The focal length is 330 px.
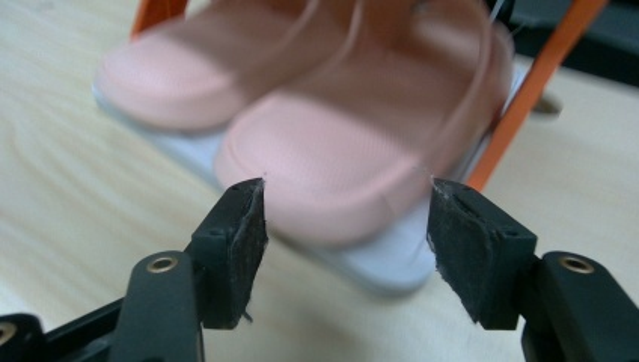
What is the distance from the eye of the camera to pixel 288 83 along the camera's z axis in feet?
0.72

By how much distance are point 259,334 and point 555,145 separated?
0.23m

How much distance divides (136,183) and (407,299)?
14.8 cm

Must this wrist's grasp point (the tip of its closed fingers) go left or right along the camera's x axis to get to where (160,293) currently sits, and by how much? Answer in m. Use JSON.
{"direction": "left", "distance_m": 0.036}

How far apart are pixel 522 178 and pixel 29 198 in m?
0.27

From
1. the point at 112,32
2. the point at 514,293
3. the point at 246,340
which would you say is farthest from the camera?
the point at 112,32

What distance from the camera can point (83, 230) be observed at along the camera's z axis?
0.15 meters

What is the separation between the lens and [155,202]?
0.17 meters

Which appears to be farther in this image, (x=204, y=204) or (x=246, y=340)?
(x=204, y=204)

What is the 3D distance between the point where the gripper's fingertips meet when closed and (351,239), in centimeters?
3.2

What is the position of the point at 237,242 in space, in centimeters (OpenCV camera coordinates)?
(-1.8, 1.3, 7.1)

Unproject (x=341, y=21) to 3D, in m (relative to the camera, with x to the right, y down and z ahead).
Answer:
(0.015, -0.109, 0.225)

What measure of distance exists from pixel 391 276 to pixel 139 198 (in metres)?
0.13

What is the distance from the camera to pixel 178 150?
0.18 metres

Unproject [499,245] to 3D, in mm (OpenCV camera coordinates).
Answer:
(37, 13, 67)

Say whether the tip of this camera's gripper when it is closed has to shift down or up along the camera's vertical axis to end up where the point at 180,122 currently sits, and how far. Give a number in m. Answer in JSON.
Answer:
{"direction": "up", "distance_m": 0.038}

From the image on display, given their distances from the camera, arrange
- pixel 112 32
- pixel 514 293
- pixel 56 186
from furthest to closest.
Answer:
1. pixel 112 32
2. pixel 56 186
3. pixel 514 293

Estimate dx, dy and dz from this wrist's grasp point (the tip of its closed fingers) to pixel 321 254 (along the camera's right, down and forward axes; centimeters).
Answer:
(-0.8, 2.6, 3.5)

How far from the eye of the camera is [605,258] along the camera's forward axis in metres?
0.17

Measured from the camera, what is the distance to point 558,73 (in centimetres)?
31.5

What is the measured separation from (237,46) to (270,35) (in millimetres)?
28

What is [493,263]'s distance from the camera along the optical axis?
0.07m

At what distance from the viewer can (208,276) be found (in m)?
0.07

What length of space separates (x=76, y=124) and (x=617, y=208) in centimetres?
33.2

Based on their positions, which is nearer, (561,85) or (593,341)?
(593,341)

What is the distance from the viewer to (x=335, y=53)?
0.23 metres

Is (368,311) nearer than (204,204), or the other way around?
(368,311)
